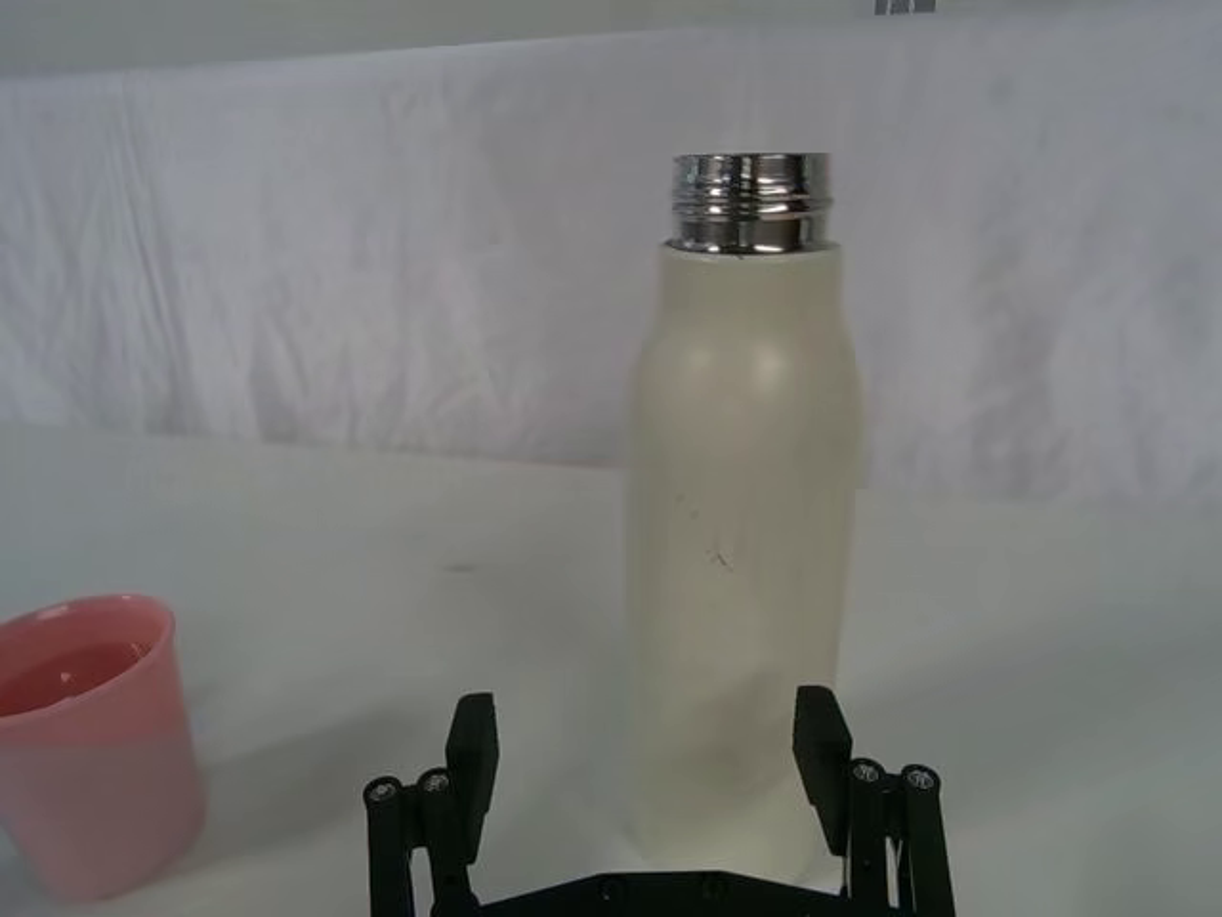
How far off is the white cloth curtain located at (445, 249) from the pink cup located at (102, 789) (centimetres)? 47.5 cm
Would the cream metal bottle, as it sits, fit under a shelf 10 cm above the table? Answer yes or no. No
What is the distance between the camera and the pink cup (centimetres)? 23.4 cm
